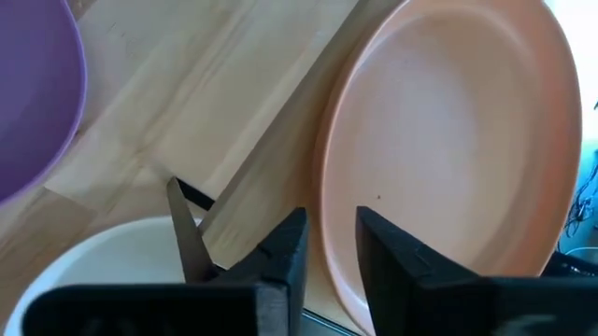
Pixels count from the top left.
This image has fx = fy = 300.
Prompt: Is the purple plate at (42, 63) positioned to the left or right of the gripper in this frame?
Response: left

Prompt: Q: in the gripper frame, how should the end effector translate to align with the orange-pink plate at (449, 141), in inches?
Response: right by 2.8 inches, up by 0.4 inches

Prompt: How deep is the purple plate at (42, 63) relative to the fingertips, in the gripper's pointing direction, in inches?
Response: 4.2 inches

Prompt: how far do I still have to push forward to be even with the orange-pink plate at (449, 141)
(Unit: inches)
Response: 2.6 inches

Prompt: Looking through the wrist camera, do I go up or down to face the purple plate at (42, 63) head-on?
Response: up

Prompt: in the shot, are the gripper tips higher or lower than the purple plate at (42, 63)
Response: lower

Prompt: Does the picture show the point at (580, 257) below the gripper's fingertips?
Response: yes

